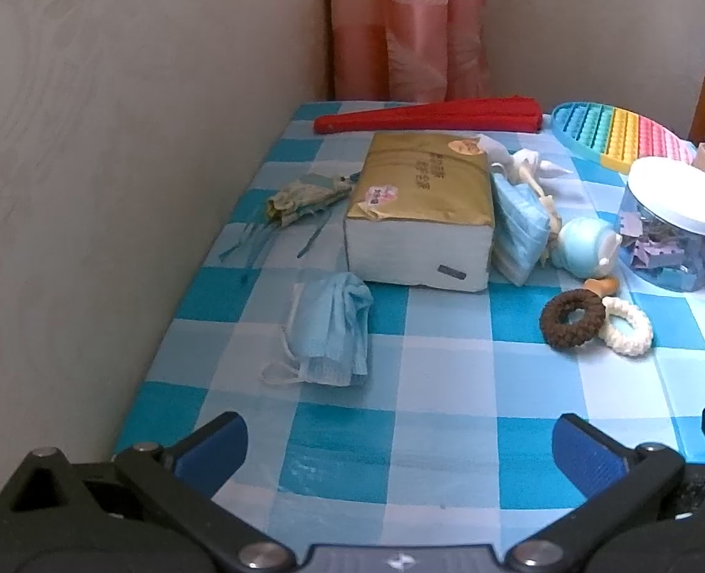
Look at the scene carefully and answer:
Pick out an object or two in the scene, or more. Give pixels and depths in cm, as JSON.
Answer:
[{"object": "desk", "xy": [444, 387], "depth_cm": 26.3}, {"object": "crumpled face mask", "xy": [331, 328], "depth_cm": 25.9}]

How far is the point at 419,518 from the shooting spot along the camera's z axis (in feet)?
0.671

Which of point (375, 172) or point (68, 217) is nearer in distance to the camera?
point (68, 217)

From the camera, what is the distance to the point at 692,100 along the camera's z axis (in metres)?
1.023

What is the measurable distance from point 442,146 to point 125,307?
0.850ft

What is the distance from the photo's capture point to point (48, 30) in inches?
6.34

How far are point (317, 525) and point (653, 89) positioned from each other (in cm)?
138.6

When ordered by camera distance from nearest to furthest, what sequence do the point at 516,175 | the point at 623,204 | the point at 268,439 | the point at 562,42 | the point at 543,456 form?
the point at 543,456 < the point at 268,439 < the point at 623,204 < the point at 516,175 < the point at 562,42

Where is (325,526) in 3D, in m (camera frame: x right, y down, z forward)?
(-0.015, 0.115, 0.205)

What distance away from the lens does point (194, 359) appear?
0.290m

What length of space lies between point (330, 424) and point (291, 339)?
2.10 inches

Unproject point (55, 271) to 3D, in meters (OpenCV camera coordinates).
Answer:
(-0.148, -0.009, 0.199)

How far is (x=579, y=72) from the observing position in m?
1.082

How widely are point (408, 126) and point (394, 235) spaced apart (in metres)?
0.278

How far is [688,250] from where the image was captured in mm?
284

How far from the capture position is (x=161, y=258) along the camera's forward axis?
11.95 inches

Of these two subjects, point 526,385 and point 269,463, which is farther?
point 526,385

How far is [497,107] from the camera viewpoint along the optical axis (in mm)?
528
